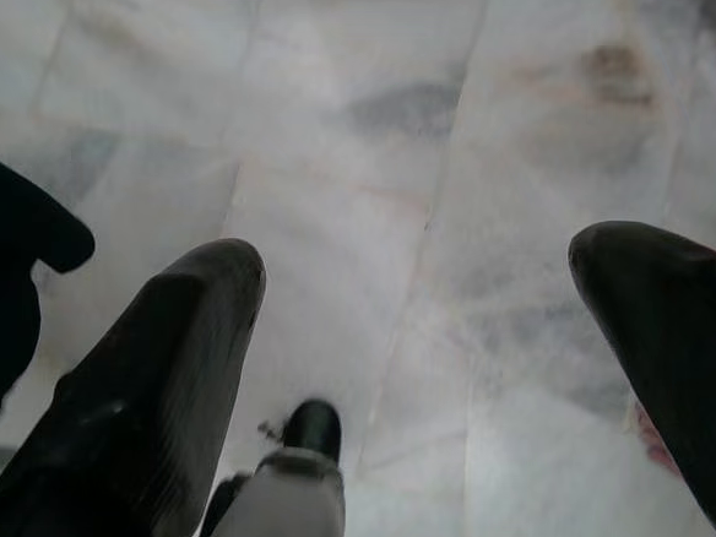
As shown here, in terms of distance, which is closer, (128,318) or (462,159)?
(128,318)

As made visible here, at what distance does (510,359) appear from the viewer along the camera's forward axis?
2.114 ft

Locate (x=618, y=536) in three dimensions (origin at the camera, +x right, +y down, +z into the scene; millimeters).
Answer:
(327, 336, 634)

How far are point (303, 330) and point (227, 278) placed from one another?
0.56 m

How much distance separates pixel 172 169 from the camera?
2.128 ft

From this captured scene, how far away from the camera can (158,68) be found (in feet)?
2.17

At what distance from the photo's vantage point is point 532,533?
625mm

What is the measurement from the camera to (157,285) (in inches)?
2.81

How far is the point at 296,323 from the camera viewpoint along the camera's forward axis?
635 mm

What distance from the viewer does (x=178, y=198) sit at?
2.119ft

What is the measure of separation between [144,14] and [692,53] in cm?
78.7

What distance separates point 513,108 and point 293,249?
1.174 feet

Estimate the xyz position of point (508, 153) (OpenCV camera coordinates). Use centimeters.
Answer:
(20.4, -15.6, 67.3)

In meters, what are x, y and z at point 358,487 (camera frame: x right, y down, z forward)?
(0.001, 0.272, 0.621)

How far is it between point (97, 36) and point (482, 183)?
1.879 ft

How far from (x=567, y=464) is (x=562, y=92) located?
501 millimetres

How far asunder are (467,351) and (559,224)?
211 millimetres

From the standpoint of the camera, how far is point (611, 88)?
698 millimetres

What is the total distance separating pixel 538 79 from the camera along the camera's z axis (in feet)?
2.26

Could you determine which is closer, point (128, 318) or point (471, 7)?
point (128, 318)

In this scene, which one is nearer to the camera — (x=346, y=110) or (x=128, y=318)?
(x=128, y=318)
